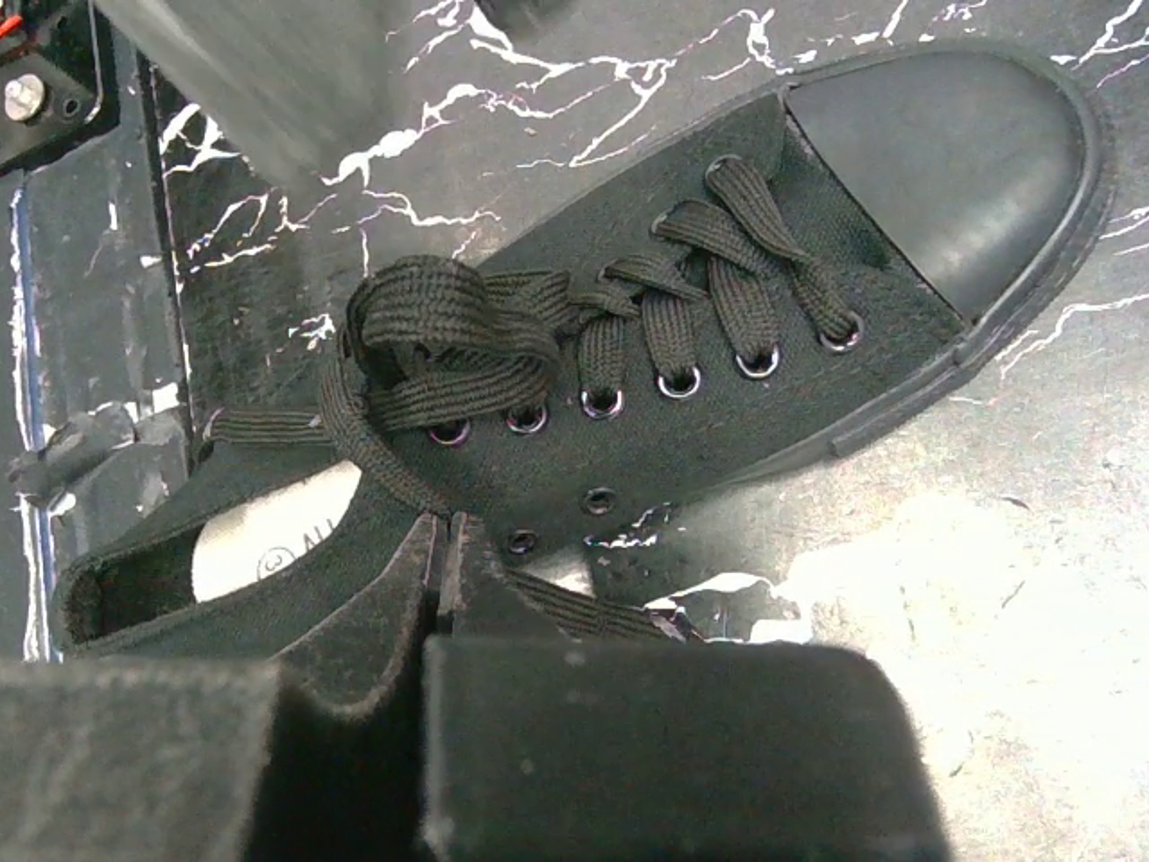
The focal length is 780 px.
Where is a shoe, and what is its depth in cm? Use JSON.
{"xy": [681, 351], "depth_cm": 15.9}
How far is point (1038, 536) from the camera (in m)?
0.176
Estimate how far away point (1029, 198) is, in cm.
15.1
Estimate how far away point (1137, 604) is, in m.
0.168
